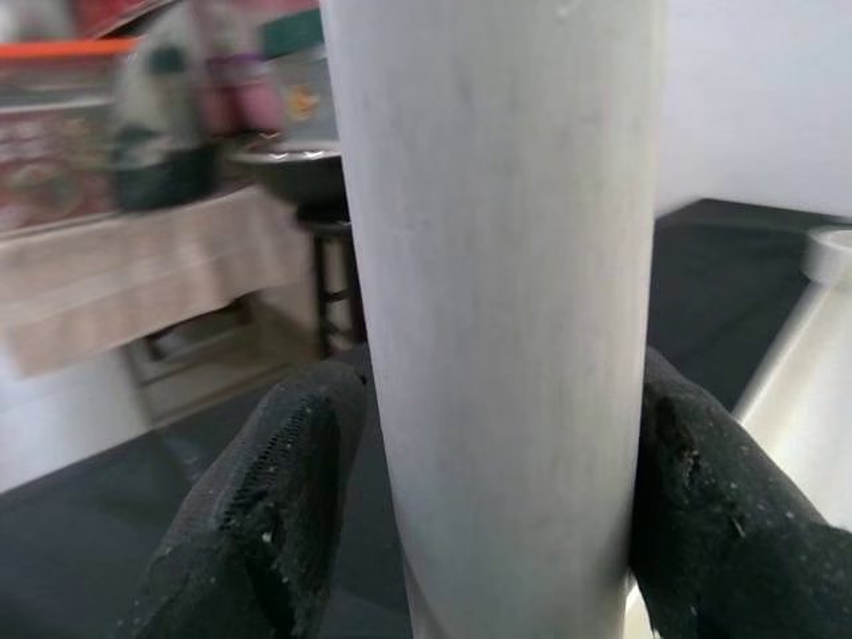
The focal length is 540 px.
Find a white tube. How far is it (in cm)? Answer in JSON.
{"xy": [498, 119], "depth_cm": 5.1}
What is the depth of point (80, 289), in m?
0.878
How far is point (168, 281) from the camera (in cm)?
96.6
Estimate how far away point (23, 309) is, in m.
0.836
